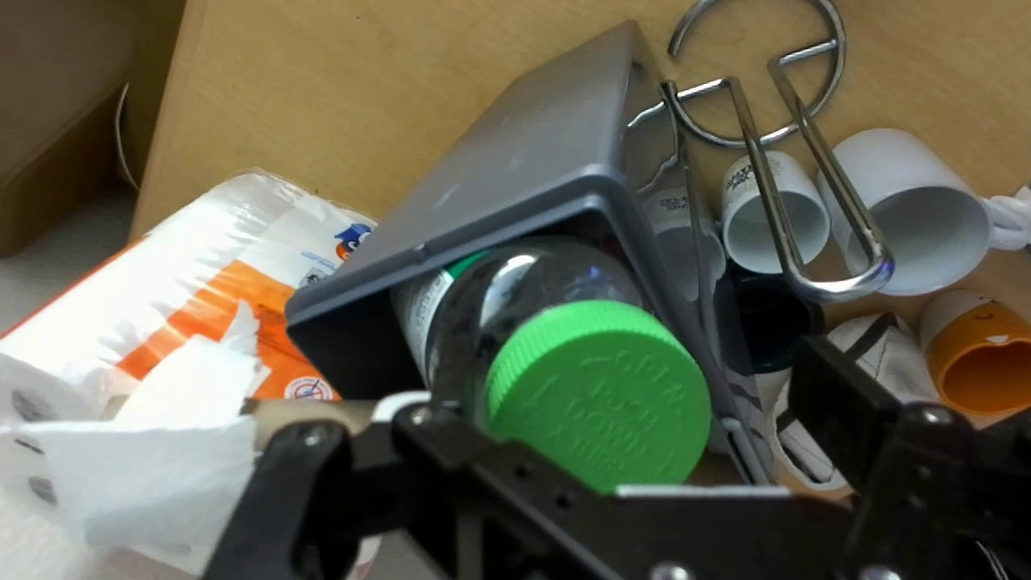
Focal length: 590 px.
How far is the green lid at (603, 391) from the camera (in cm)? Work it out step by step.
Real span ≈ 6.0 cm
Opposite edges: (507, 341), (704, 444)
Apparent span = √((704 - 507)² + (444 - 341)²) = 222 px
Distance from the camera = focal length × real span / apparent span = 590 × 6.0 / 222 = 15.9 cm
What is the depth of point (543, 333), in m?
0.150
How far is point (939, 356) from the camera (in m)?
0.509
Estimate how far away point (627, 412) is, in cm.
15.3
